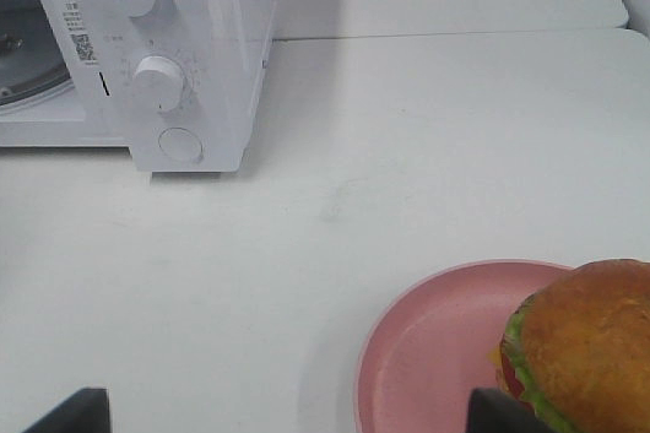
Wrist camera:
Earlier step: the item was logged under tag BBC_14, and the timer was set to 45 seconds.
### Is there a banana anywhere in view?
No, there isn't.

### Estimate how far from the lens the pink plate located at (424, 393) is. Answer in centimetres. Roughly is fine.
38

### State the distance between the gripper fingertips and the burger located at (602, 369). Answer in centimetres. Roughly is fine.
20

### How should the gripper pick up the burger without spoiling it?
Grip it gently by the sides, keeping it level

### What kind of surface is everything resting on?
A plain white tabletop or counter

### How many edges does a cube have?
12 edges

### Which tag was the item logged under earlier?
BBC_14

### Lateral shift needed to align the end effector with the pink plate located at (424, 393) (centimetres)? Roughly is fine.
right: 9

